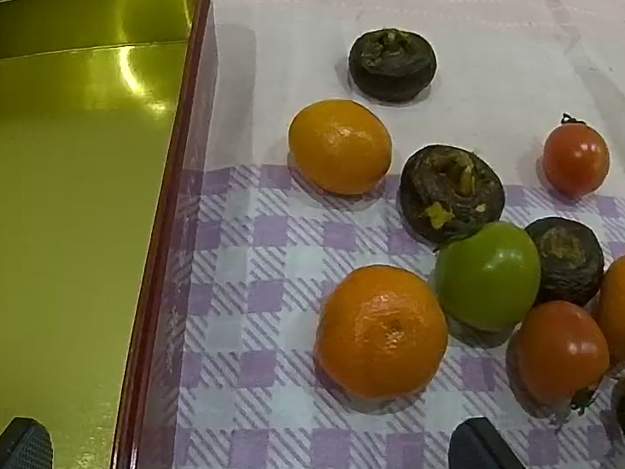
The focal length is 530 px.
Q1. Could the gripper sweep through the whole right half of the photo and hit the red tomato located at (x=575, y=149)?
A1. Yes.

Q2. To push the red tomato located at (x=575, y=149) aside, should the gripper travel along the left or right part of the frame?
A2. Right.

